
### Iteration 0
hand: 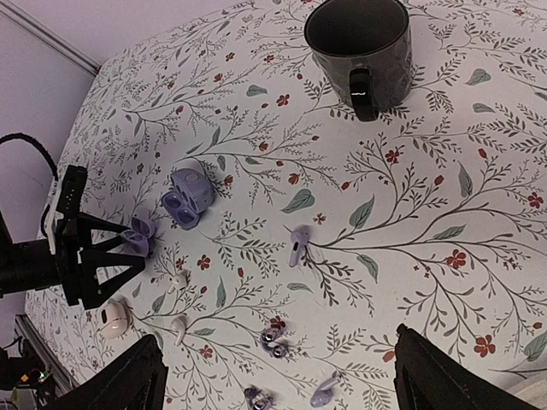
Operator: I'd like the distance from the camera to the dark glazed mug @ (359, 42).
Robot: 25.0 centimeters
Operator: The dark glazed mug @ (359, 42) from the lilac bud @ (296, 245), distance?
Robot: 20.5 centimeters
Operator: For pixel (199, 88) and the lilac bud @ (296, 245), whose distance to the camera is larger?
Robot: pixel (199, 88)

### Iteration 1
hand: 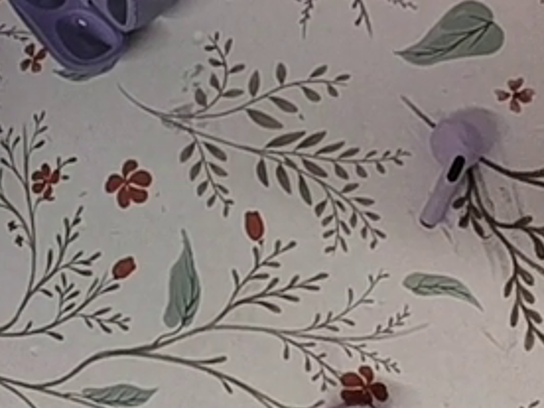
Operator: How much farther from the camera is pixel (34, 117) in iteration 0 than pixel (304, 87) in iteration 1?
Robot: 34.5 centimeters
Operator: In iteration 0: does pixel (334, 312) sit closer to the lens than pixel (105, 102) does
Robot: yes
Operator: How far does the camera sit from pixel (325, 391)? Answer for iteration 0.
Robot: 20.8 centimeters
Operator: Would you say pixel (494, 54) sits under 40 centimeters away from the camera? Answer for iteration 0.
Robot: yes
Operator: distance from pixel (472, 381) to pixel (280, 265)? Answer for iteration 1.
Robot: 7.0 centimeters
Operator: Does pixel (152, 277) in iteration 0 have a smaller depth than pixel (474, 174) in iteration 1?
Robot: no
